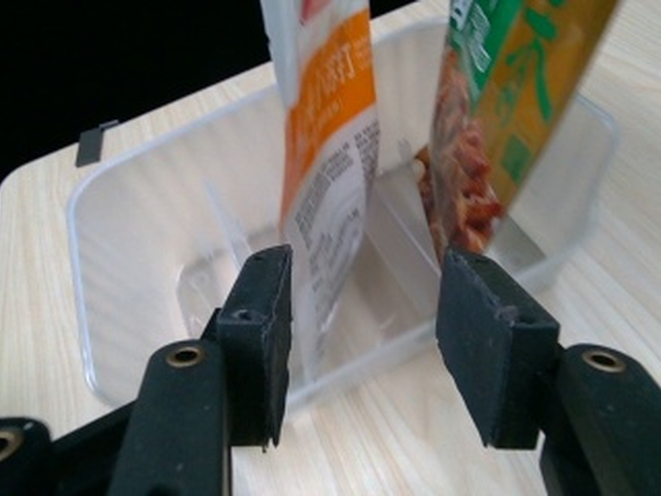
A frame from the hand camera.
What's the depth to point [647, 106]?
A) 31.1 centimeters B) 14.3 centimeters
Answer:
A
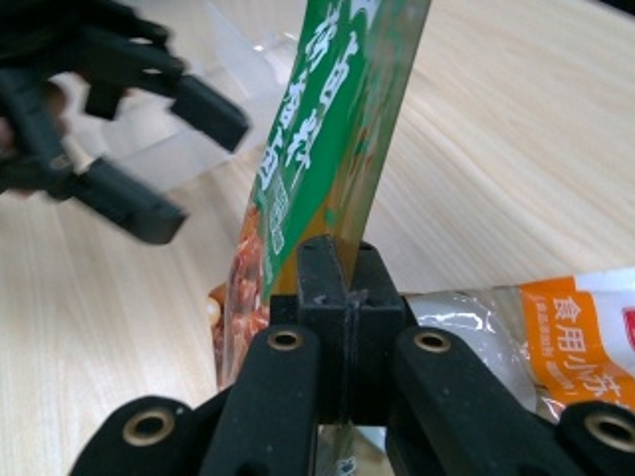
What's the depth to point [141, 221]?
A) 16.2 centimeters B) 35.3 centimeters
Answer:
A
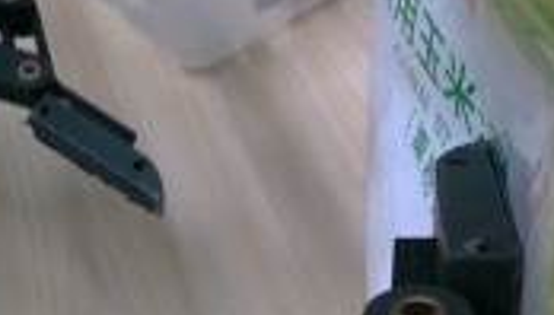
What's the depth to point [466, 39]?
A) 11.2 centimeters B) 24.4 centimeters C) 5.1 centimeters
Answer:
A
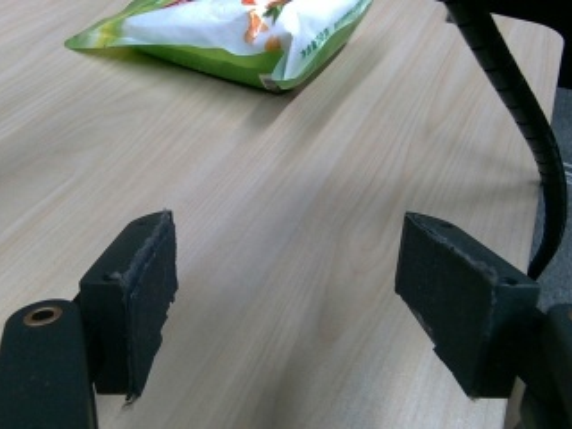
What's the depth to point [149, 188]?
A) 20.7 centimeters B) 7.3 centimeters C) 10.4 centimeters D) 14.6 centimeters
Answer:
A
